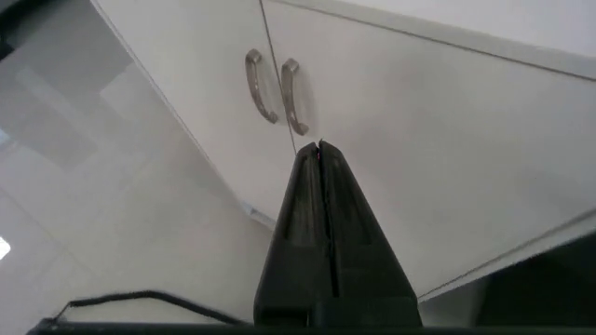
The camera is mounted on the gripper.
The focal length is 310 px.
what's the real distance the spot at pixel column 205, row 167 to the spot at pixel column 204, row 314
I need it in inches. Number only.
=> 16.3
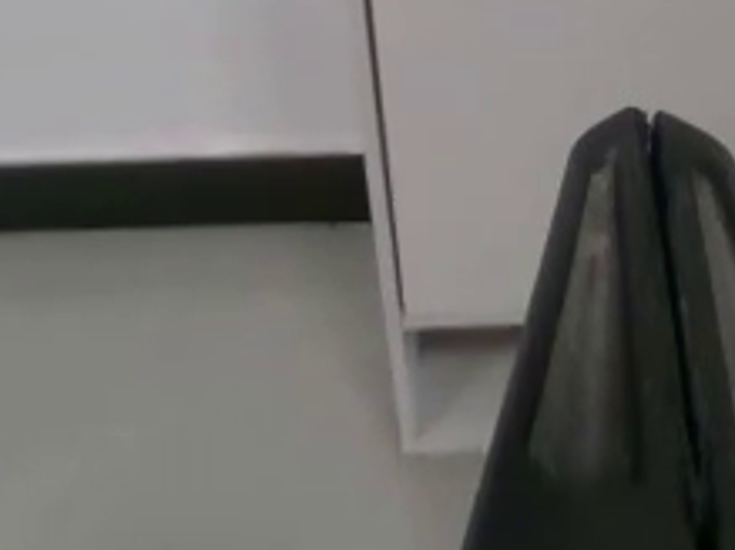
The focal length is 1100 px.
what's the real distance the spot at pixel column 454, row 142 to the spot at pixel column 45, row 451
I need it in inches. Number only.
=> 13.2
